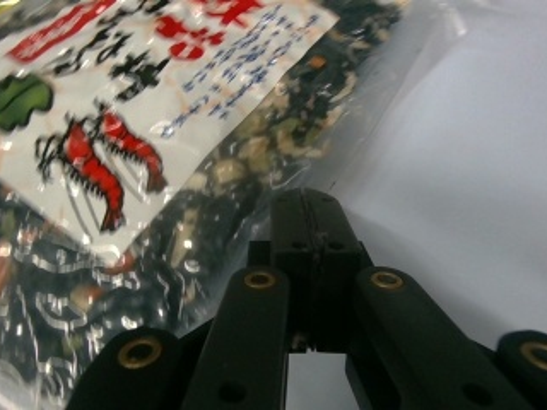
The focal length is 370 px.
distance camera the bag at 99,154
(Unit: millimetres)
106
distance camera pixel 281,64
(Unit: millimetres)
122
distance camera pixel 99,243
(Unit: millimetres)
96
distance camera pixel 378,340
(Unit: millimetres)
62
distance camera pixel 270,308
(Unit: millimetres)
65
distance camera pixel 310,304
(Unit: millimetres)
80
